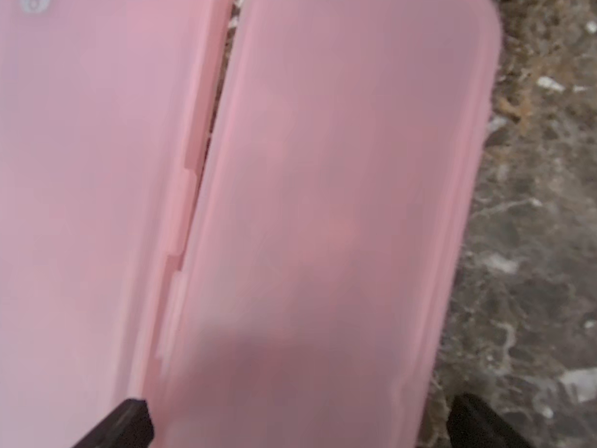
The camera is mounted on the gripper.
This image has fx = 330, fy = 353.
The gripper is lined up with the pink case at pixel (108, 29) once it moves 5.9 cm left and 9.5 cm up.
The axial distance from the jaws to the pink case at pixel (108, 29) is 5.4 cm.
